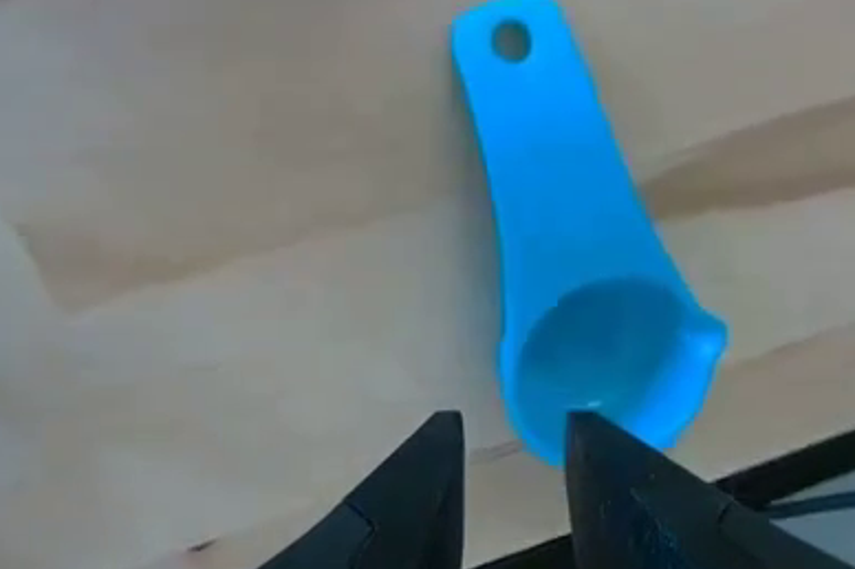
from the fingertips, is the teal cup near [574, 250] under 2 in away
no
